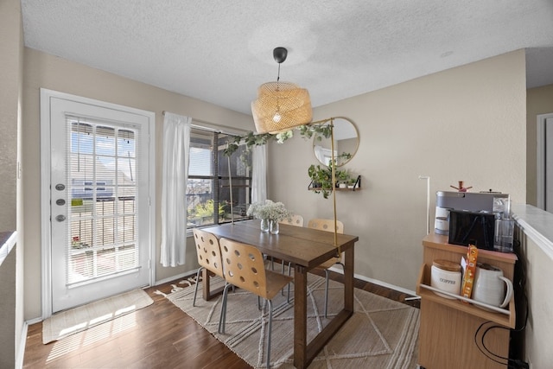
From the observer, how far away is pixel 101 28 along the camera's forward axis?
1687 mm

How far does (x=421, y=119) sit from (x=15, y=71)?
345 cm

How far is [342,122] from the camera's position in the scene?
307cm

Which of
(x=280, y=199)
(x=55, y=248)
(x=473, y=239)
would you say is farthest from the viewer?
(x=280, y=199)

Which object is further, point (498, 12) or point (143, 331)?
point (143, 331)

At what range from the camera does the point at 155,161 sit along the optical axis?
106 inches

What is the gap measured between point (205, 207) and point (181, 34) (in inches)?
88.4

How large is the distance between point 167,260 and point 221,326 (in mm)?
1214

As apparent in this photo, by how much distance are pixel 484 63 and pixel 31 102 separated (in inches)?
163

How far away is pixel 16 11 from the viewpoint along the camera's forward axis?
1.44 metres

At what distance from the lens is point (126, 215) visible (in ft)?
8.23

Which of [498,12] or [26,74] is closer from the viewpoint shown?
[498,12]

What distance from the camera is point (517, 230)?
1403mm

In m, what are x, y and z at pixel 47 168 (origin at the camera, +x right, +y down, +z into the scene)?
(-2.09, -0.15, 2.01)

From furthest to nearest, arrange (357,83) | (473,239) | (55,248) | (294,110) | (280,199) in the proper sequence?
(280,199)
(357,83)
(55,248)
(294,110)
(473,239)

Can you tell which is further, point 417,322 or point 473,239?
point 417,322

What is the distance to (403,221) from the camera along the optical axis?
255 centimetres

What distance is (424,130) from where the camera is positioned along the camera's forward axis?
242 cm

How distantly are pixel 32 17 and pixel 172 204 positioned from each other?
192 centimetres

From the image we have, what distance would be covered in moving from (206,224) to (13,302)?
6.72ft

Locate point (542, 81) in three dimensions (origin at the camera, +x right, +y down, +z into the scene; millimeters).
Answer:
(2837, -1098, 2357)

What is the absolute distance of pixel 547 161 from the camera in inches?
91.1

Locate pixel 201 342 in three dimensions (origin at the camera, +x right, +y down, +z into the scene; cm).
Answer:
(-59, 125, 175)
